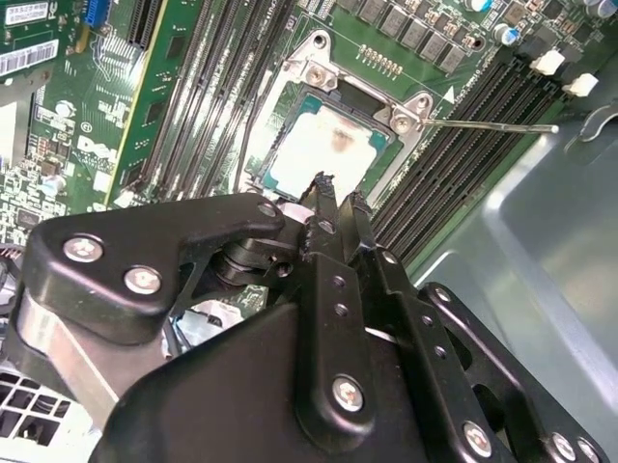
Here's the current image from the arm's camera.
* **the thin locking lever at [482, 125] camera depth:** 18 centimetres
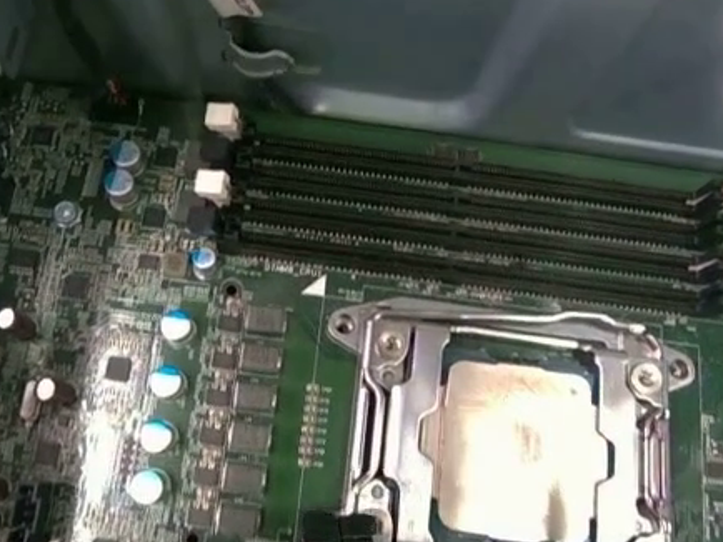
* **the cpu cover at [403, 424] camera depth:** 17 centimetres
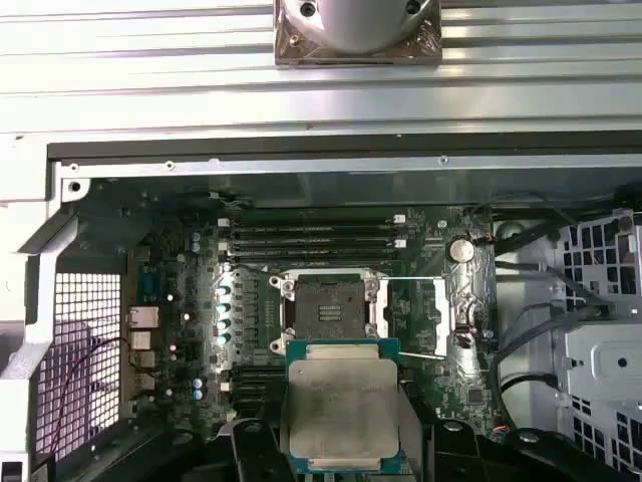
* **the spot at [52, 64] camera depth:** 38 centimetres
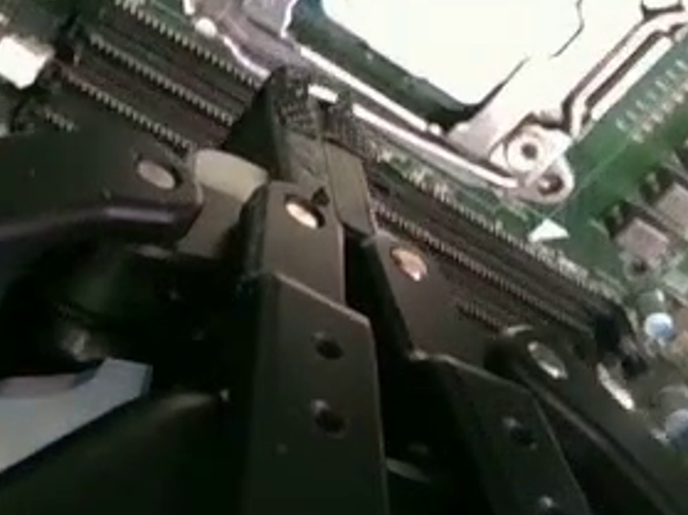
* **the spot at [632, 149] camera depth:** 21 centimetres
